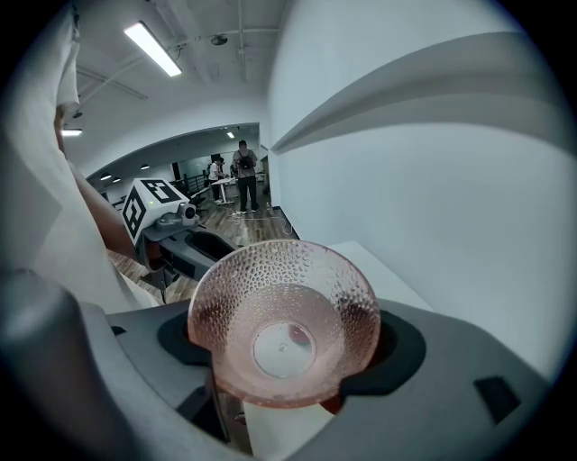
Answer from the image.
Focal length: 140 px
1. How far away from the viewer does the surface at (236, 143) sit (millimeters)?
~4251 millimeters
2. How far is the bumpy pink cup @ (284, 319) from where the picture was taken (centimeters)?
~10.5 centimeters
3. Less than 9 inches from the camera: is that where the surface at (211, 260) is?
Yes
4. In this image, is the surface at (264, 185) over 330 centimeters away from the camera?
Yes
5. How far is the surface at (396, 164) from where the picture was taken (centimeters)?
~43.2 centimeters
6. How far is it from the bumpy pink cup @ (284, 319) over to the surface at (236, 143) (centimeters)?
~548.6 centimeters
